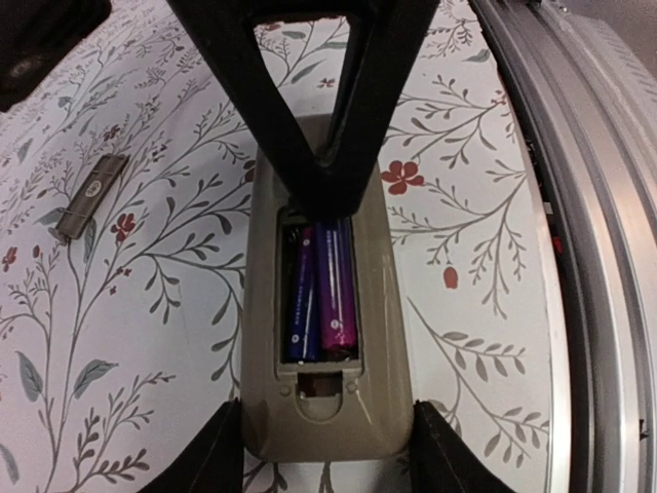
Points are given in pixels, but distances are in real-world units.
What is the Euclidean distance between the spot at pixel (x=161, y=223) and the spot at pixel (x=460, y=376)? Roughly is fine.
5 in
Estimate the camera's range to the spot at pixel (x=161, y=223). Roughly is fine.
6 in
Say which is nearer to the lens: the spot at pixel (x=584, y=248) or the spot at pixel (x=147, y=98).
the spot at pixel (x=584, y=248)
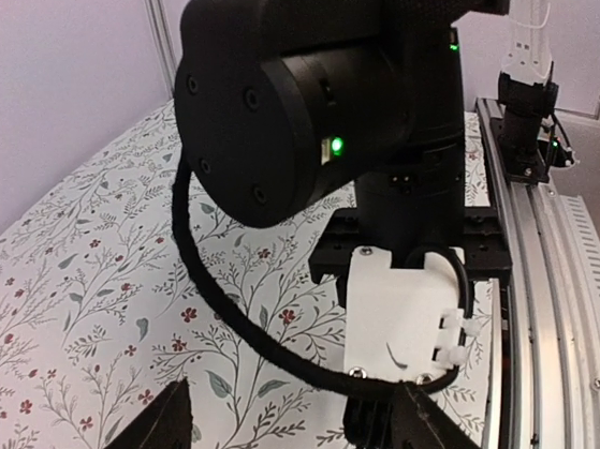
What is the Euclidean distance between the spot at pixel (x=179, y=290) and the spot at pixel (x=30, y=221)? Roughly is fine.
14 in
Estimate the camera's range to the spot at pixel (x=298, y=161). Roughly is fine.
3 in
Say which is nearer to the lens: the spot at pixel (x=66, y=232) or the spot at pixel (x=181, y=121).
the spot at pixel (x=181, y=121)
